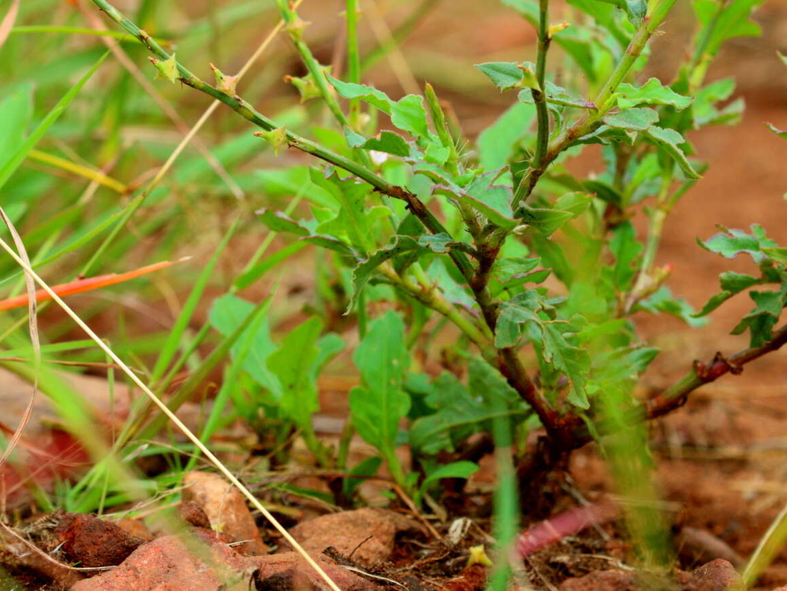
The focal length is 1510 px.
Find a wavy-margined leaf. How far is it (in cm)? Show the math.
Pixel: (381, 383)
Endpoints: (377, 451), (385, 313)
Apparent size = √((385 - 377)² + (451 - 313)²) = 138 px
Actual size ≈ 3.4 cm
Distance from the camera = focal length × actual size / apparent size = 1510 × 3.4 / 138 = 37.2 cm
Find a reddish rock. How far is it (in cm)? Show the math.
Pixel: (353, 534)
Endpoints: (291, 534), (414, 525)
Apparent size = √((414 - 291)² + (534 - 525)²) = 123 px
Actual size ≈ 2.8 cm
Distance from the camera = focal length × actual size / apparent size = 1510 × 2.8 / 123 = 34.4 cm
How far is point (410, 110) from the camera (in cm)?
31.5
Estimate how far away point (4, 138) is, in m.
0.422
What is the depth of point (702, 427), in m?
0.490
